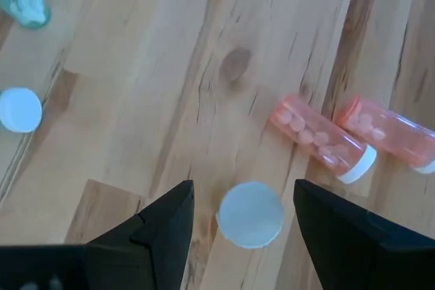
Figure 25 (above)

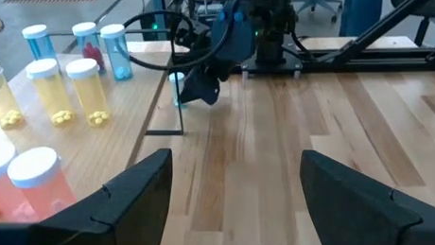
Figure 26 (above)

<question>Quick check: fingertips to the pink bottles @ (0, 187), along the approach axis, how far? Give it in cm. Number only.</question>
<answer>5.7</answer>
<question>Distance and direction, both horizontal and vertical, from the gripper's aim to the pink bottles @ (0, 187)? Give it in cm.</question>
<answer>left: 13.7 / down: 4.8</answer>
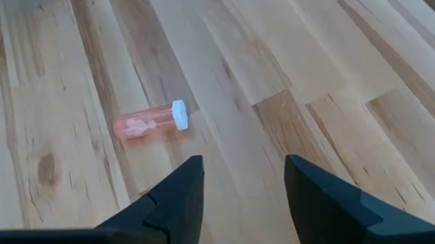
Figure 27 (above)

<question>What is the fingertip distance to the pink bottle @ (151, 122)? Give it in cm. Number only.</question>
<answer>18.5</answer>
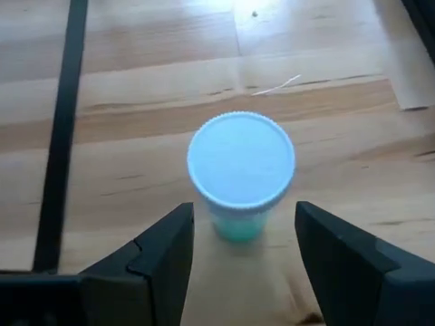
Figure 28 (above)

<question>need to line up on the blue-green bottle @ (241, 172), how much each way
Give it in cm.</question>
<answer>left: 0.5 / up: 2.6</answer>
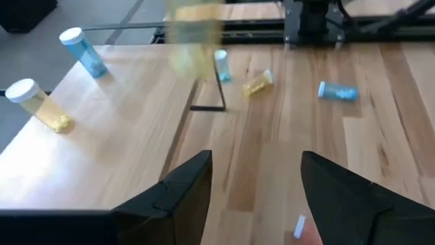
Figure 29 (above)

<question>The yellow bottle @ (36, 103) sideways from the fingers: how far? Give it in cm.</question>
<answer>left: 21.6</answer>
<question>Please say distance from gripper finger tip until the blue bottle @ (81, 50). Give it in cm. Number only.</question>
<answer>30.1</answer>
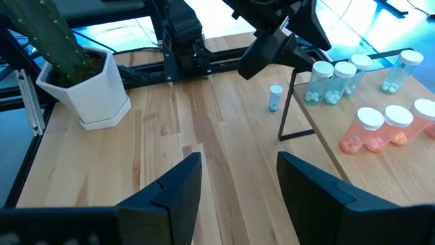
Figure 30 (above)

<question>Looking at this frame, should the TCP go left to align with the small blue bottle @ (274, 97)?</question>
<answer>no</answer>
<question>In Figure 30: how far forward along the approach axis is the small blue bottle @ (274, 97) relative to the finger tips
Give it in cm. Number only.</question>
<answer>37.7</answer>
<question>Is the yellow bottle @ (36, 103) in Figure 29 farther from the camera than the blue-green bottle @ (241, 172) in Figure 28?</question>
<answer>yes</answer>
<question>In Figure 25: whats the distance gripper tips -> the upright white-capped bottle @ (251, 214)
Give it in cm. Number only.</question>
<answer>1.0</answer>
